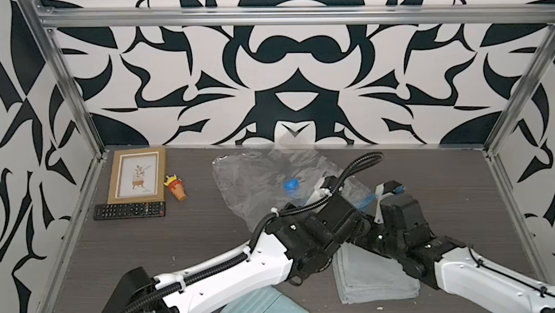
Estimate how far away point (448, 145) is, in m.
1.265
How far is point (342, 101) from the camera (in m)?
1.149
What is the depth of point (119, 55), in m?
1.031
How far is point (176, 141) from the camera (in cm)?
124.9
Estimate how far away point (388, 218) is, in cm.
71.2
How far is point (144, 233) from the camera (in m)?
1.066
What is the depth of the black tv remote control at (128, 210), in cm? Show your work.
Actual size ≈ 18.2 cm
Opposite edges: (91, 213), (166, 208)
Apparent size = sqrt((166 - 91)^2 + (213 - 208)^2) = 75 px
Focal length ≈ 420 px
Depth = focal length * actual size / apparent size = 420 * 18.2 / 75 = 101.9 cm
